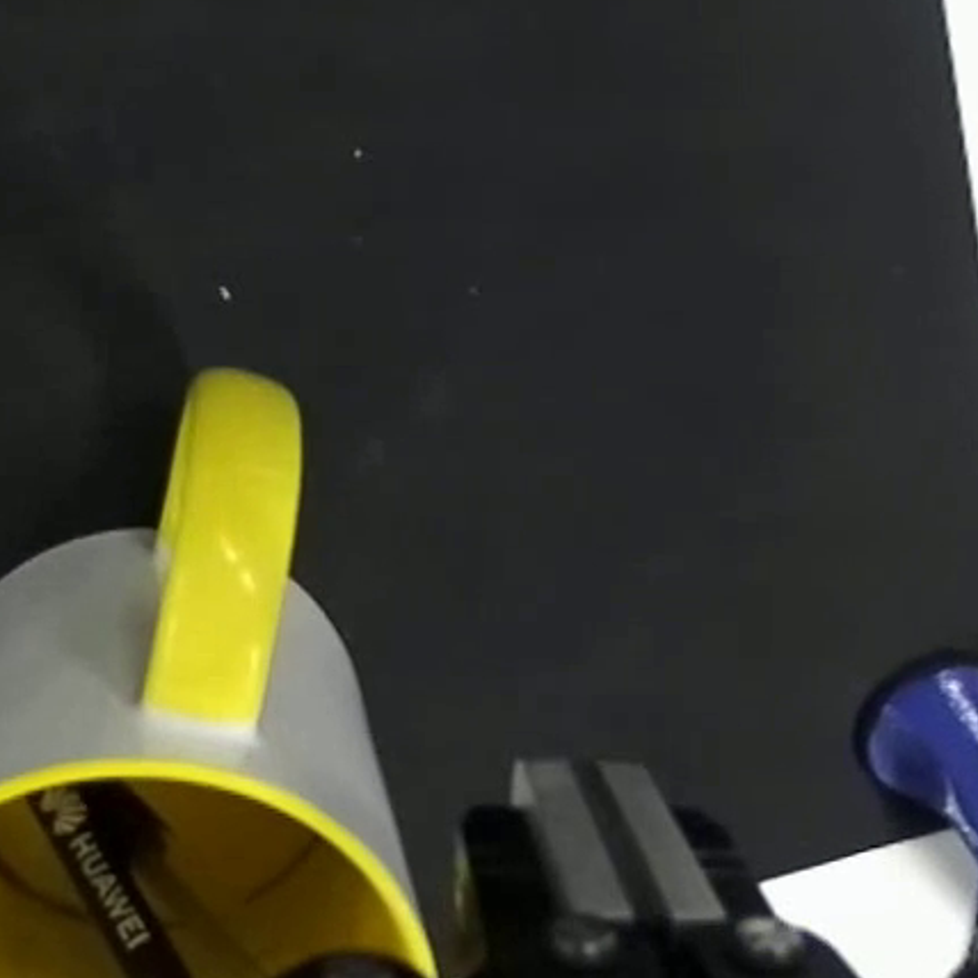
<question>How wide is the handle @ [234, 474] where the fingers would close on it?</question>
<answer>0.017 m</answer>
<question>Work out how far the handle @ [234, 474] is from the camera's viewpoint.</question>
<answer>0.215 m</answer>
